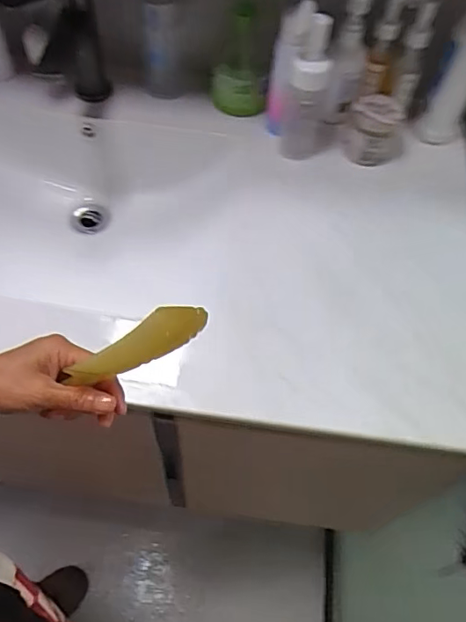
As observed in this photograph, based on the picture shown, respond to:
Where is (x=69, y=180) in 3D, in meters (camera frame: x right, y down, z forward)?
(-0.254, -0.202, 0.792)

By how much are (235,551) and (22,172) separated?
3.160ft

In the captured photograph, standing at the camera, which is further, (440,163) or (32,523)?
(32,523)

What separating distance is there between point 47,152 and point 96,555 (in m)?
0.922

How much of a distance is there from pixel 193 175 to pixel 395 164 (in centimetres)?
28.5

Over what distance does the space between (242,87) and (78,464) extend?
64.1 centimetres

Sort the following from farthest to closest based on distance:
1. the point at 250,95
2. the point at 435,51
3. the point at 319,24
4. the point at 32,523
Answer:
the point at 32,523
the point at 250,95
the point at 435,51
the point at 319,24

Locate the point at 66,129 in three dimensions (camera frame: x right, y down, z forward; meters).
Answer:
(-0.246, -0.266, 0.753)

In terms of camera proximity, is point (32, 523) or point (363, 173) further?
point (32, 523)

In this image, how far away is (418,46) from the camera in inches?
26.67

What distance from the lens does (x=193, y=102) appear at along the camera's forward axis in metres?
0.775

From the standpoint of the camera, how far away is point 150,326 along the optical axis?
325 mm

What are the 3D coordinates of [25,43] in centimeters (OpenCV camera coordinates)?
(-31.0, -39.9, 76.4)

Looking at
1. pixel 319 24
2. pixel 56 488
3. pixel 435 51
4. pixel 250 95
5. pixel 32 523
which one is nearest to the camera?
pixel 319 24

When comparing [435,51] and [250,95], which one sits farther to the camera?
[250,95]

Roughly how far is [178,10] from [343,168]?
11.89 inches

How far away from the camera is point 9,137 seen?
0.757 m

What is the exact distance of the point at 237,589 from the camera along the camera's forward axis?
3.932ft

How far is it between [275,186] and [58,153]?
332mm

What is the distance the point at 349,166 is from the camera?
71.1 cm

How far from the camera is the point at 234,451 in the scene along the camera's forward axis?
748 mm

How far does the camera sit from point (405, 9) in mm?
637

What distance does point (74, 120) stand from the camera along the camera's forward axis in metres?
0.742
